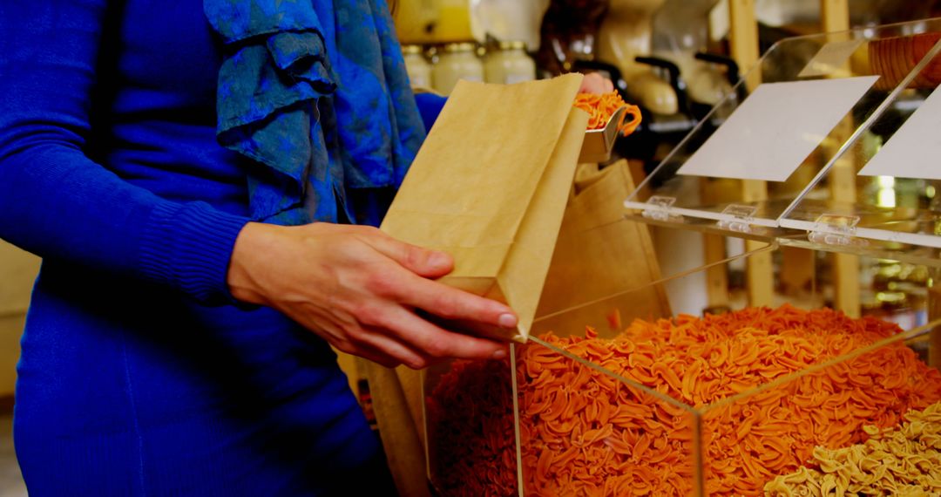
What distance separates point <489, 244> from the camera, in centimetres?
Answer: 83.1 centimetres
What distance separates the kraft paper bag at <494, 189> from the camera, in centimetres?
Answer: 87.4 centimetres
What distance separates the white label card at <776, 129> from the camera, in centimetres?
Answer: 120.5 centimetres
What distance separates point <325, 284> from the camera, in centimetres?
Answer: 81.5 centimetres
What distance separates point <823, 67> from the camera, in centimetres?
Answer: 124.1 centimetres
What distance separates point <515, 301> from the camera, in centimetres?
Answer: 81.7 centimetres
